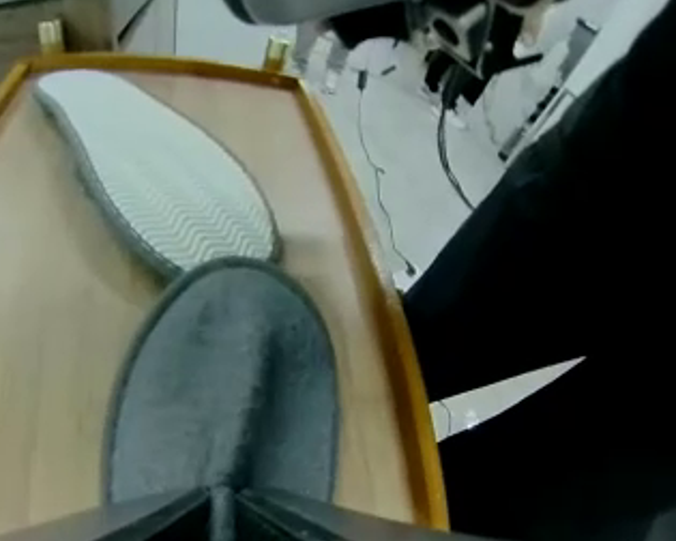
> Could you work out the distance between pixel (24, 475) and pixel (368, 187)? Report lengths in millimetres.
1631 mm
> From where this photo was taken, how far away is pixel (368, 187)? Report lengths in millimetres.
1611 mm
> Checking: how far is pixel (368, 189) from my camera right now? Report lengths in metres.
1.600 m
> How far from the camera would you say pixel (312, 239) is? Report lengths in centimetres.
23.0 cm
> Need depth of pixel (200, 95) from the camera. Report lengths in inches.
11.1 in
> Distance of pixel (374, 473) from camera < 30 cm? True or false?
true
